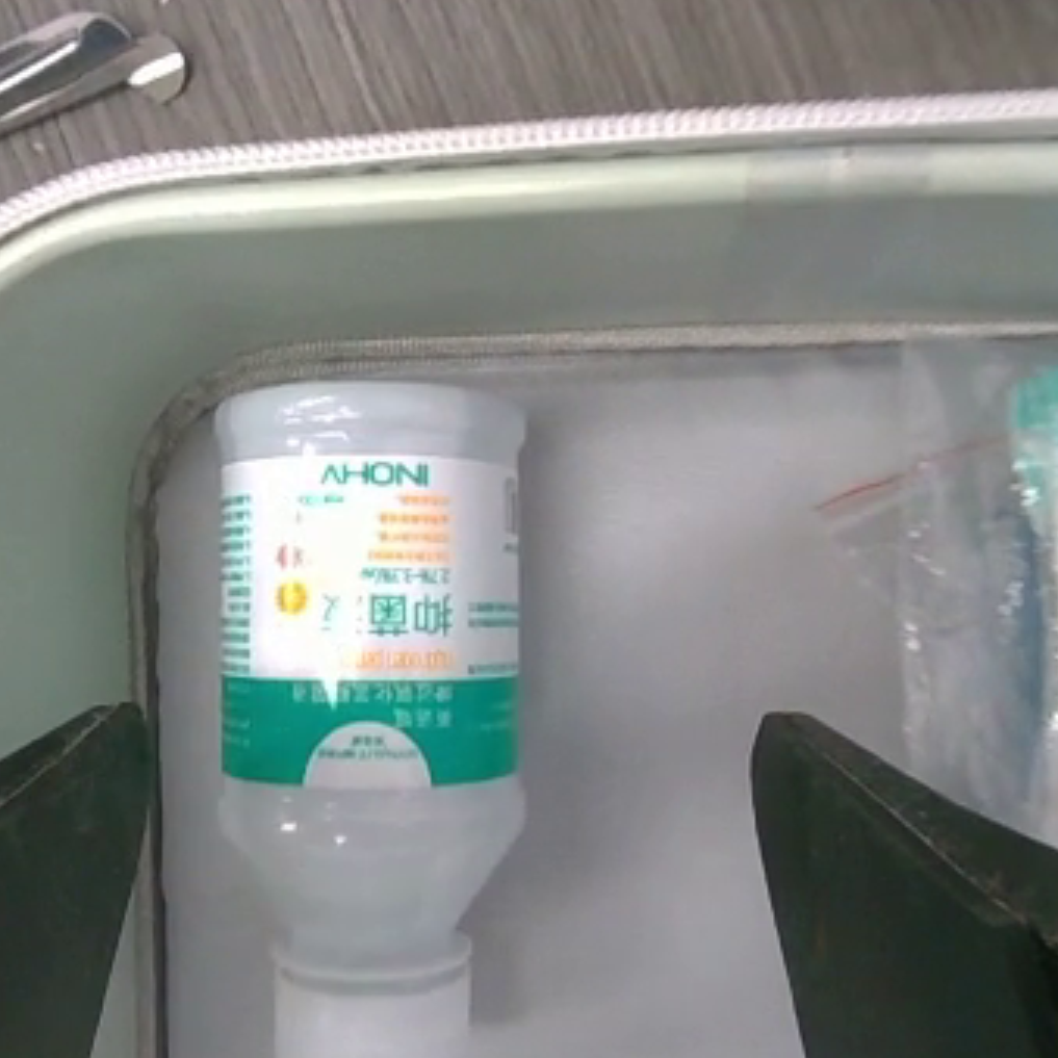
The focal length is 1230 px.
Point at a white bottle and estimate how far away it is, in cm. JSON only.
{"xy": [372, 516], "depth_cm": 16.3}
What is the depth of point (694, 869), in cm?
20.0
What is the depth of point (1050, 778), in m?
0.166
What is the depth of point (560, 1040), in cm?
20.3
